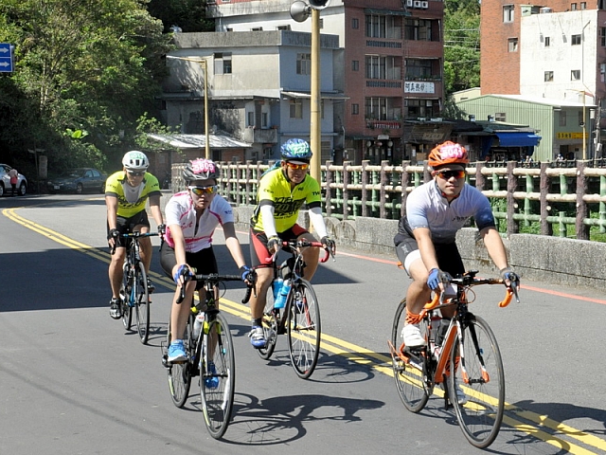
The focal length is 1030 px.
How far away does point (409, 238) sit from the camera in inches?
275

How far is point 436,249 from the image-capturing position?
22.6 ft

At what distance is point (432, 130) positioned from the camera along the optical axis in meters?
75.4

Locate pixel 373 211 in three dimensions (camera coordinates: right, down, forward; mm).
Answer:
(1384, -307, 20262)

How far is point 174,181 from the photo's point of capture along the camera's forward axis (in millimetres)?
38670

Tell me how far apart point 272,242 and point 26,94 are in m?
53.1

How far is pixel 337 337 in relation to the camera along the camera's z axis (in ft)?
33.0

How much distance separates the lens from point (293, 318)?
27.9ft

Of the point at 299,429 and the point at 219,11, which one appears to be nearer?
the point at 299,429

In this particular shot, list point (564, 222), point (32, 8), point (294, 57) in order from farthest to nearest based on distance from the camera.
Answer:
point (294, 57)
point (32, 8)
point (564, 222)

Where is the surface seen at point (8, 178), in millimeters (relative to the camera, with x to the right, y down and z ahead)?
(-14774, -2450, 51947)

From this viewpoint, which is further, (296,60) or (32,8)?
(296,60)

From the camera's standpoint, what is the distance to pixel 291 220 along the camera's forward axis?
29.9 ft

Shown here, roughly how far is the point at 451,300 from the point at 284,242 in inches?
102

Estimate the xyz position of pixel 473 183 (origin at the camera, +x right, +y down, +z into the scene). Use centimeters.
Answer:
(304, -78, 1834)

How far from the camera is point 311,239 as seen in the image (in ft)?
29.0

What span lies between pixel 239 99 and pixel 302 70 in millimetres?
5569

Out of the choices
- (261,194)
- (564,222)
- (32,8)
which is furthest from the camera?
(32,8)

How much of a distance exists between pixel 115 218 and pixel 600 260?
6.34 metres

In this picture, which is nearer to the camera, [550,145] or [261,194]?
[261,194]

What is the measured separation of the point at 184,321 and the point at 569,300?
687cm

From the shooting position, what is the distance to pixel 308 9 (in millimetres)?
19250

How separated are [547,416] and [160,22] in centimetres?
6642
